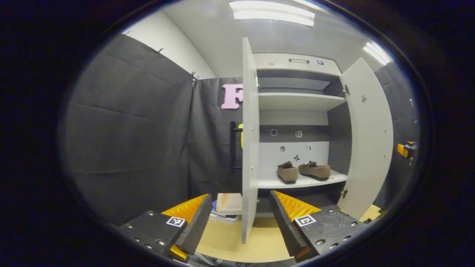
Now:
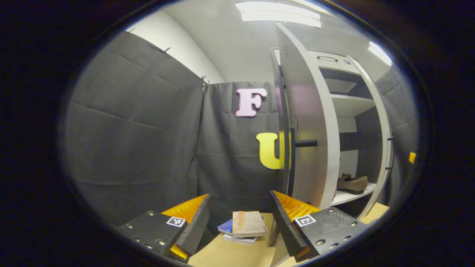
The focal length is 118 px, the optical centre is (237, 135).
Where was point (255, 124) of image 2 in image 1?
[238, 115]
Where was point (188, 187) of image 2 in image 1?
[180, 172]
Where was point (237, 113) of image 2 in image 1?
[222, 106]
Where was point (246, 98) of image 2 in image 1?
[231, 92]
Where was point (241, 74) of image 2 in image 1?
[231, 67]
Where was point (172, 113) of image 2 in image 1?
[165, 107]
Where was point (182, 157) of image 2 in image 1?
[174, 145]
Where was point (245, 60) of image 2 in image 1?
[235, 54]
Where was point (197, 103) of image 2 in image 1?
[187, 97]
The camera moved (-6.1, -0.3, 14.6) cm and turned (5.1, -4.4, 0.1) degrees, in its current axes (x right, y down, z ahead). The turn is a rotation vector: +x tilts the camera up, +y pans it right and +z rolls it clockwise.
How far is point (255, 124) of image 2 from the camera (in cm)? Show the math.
In image 1: (238, 115)
Lens distortion: small
With the camera's turn undone = (238, 115) rotated by (-5.1, 4.4, -0.1) degrees = (247, 126)
Parallax in x = 247 - 255 = -8 px, too small to triangulate
Depth by eye ≈ 103.3 cm
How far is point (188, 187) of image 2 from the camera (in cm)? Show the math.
In image 1: (180, 172)
Lens distortion: too large to triangulate
Depth by eye ≈ 82.3 cm
